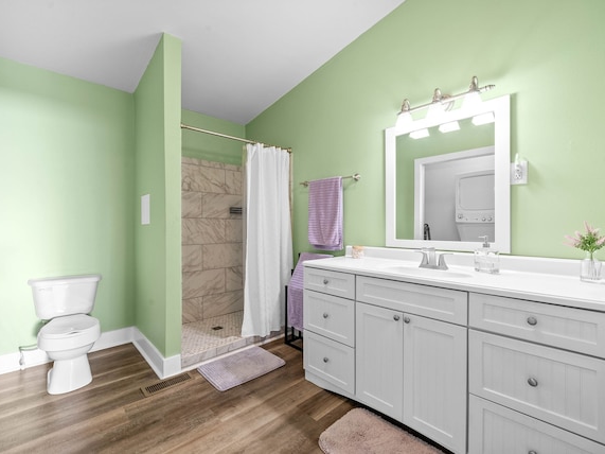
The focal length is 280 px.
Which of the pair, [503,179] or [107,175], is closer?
[503,179]

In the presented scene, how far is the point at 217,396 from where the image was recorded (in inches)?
71.7

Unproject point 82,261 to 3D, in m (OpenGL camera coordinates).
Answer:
(-1.94, -0.30, -2.39)

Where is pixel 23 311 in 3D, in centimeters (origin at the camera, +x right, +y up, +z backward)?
(-220, -66, -213)

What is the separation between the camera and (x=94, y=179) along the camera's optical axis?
96.9 inches

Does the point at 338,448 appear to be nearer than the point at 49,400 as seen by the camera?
Yes

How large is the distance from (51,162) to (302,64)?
7.61 ft

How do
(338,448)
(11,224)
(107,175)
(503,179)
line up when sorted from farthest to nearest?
(107,175) > (11,224) > (503,179) > (338,448)

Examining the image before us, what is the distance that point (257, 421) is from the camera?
1600 millimetres

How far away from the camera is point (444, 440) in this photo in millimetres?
1339

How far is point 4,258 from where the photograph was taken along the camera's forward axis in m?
2.06

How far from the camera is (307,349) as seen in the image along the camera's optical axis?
1.99 meters

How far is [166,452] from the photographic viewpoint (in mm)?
1369

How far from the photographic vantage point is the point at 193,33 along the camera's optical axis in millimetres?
2078

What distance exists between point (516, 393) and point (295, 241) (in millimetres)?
2061

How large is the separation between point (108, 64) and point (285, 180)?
5.83 feet

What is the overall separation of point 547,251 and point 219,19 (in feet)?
8.34

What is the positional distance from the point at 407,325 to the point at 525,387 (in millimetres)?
487

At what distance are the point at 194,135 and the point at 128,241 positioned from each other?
1330 millimetres

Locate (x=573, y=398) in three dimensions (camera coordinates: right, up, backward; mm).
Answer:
(975, -617, -1057)

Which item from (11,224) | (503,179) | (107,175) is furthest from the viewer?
(107,175)

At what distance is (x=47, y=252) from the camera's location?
7.30 ft

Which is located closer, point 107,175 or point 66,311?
point 66,311
